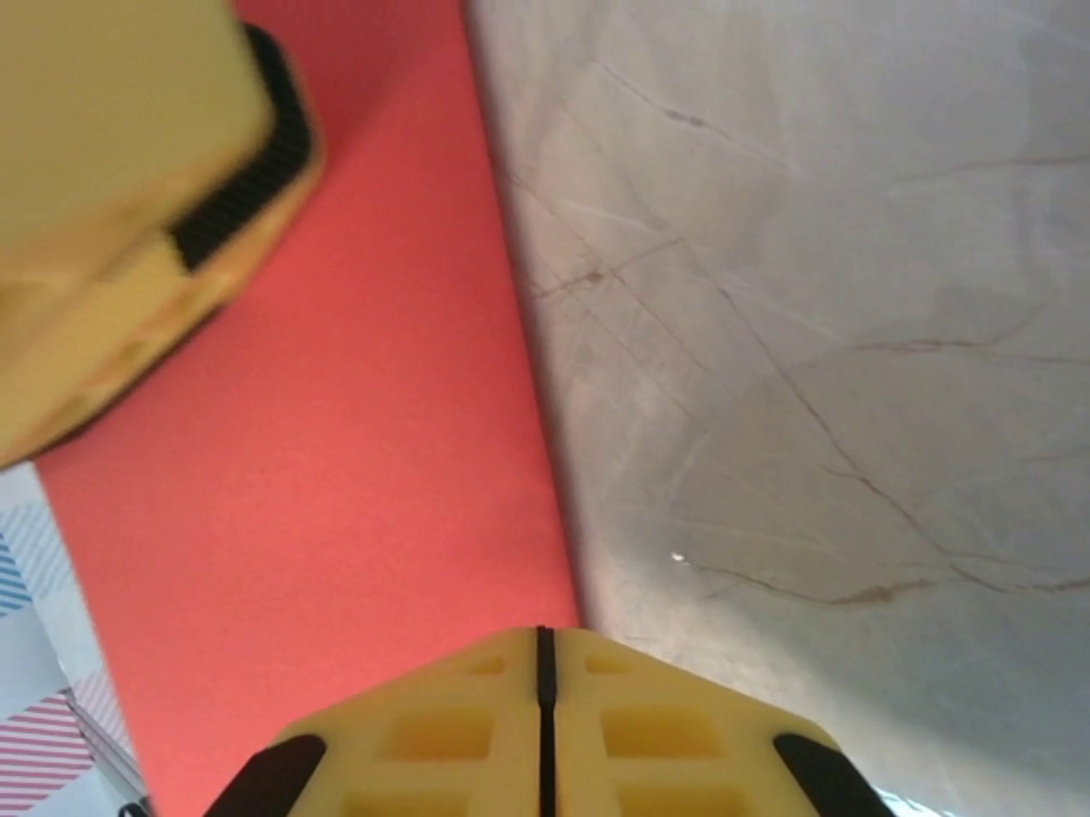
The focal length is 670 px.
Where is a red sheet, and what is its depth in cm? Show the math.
Pixel: (312, 509)
Endpoints: (85, 434), (523, 349)
Size in the image = sqrt((523 - 85)^2 + (434 - 349)^2) = 446 px
Real size ≈ 6.9 cm
Depth = focal length * real size / size in the image = 670 * 6.9 / 446 = 10.4 cm
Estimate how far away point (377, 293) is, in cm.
9.7
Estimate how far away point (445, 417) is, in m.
0.101
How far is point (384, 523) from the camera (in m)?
0.107
